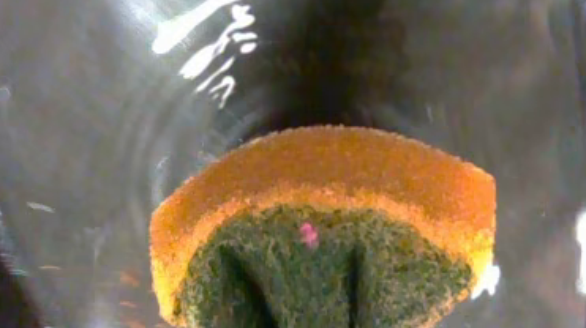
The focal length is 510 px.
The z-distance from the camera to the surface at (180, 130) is 143mm.
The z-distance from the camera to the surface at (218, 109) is 140mm.
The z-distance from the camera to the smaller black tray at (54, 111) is 141mm.
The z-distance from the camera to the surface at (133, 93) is 139mm.
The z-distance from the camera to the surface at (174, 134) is 143mm.
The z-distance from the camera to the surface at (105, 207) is 153mm.
